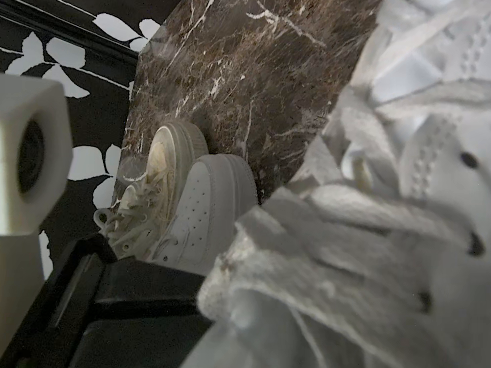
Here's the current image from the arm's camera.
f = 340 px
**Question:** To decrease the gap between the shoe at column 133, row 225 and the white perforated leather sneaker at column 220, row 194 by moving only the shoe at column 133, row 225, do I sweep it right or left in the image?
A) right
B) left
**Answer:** A) right

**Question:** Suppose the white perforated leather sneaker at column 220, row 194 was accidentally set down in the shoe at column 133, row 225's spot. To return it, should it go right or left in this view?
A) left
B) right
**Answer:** B) right

